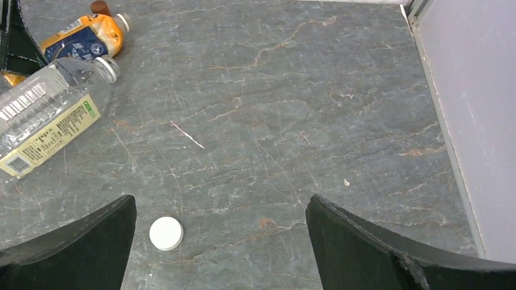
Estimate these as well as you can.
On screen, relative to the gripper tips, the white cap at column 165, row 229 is lower.
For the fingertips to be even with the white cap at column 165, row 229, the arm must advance 88mm.
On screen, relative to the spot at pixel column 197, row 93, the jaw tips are lower.
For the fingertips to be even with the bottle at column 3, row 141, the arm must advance 161mm.
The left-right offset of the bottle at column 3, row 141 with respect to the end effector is 259mm left.
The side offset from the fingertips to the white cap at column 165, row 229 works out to 69mm left.
